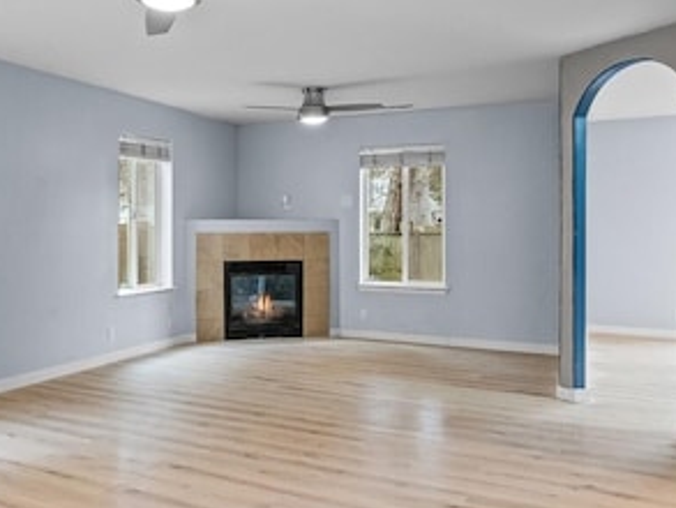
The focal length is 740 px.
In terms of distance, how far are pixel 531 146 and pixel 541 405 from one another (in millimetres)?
3268

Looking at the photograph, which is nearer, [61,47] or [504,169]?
[61,47]

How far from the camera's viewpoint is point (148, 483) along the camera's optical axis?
3594 millimetres

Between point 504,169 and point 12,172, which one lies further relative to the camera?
point 504,169

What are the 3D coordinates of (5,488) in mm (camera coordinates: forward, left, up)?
(3388, 1628, -1158)

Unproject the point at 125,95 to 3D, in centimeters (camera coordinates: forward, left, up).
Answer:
(689, 206, 154)

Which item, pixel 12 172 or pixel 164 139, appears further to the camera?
pixel 164 139

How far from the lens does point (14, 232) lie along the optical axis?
5458 millimetres

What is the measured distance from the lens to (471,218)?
8.37m

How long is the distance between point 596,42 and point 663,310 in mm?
4980

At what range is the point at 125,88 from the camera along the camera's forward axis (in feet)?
21.7

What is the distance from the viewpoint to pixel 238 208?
9.22 meters

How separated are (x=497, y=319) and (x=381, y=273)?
1.35m

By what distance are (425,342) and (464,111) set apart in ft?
8.33

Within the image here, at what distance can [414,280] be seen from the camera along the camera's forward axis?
8.67 meters

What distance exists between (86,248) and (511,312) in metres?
4.48

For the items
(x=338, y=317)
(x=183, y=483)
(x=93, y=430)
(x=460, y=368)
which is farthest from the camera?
(x=338, y=317)

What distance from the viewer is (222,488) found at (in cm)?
361

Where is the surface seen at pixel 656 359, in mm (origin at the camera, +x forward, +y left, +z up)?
(8032, -3033, -1031)

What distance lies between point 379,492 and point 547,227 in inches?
199

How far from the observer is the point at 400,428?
491 centimetres

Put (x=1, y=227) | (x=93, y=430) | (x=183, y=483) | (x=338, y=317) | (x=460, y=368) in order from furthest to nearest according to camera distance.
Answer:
(x=338, y=317)
(x=460, y=368)
(x=1, y=227)
(x=93, y=430)
(x=183, y=483)

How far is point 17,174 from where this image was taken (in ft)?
18.0
